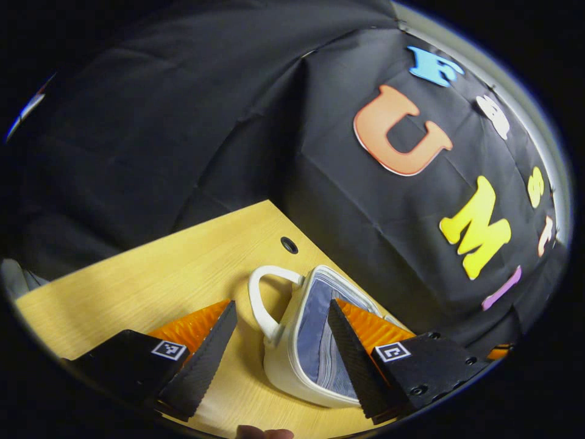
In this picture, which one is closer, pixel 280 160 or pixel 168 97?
pixel 168 97

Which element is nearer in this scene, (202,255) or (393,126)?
(202,255)

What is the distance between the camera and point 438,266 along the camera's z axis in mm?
500

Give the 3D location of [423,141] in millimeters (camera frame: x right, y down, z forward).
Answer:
(381, -258, 421)

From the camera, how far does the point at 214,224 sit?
0.935ft

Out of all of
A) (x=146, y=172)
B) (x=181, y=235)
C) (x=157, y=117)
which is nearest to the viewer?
(x=181, y=235)

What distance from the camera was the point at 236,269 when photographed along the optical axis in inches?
9.77

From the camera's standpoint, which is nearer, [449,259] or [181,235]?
[181,235]

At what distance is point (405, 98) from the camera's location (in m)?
0.393

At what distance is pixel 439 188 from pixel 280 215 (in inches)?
19.09

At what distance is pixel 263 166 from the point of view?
1.741 feet

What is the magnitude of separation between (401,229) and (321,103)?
18.40 inches

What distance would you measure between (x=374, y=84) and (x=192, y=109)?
0.508 metres

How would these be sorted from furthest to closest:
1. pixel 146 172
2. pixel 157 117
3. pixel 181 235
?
pixel 146 172 → pixel 157 117 → pixel 181 235

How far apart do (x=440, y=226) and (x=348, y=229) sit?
307 millimetres

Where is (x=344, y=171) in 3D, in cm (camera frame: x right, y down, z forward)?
(14.1, -14.7, 49.4)

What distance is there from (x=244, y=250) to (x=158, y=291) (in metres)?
0.167

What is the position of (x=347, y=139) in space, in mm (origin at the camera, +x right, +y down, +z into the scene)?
(150, -244, 468)

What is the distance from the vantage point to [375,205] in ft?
1.642

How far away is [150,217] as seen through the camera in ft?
1.574

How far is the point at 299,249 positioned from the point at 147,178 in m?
0.452

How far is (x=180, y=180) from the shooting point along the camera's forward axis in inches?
18.57

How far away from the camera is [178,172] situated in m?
0.450
